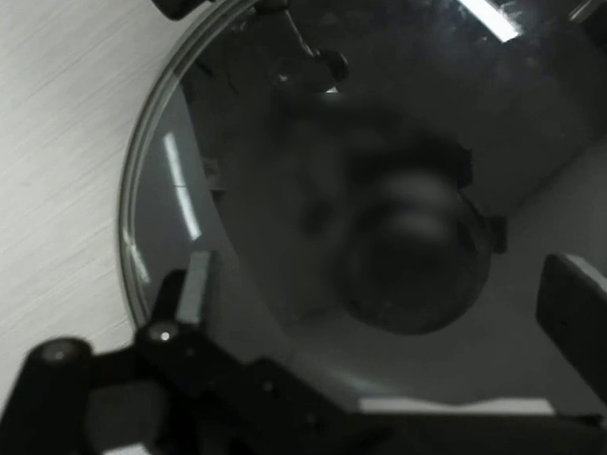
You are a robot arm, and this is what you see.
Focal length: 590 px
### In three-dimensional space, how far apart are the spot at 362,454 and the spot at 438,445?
About 0.018 meters apart.

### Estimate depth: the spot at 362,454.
About 0.079 meters.

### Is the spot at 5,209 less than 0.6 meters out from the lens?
Yep

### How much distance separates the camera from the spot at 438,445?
Approximately 0.091 meters.

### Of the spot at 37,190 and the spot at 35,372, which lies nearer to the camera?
The spot at 35,372 is in front.

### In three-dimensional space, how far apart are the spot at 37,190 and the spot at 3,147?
I'd say 0.039 meters.

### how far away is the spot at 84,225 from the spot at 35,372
Roughly 0.312 meters in a straight line.

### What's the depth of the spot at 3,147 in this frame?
It's 0.394 meters away.

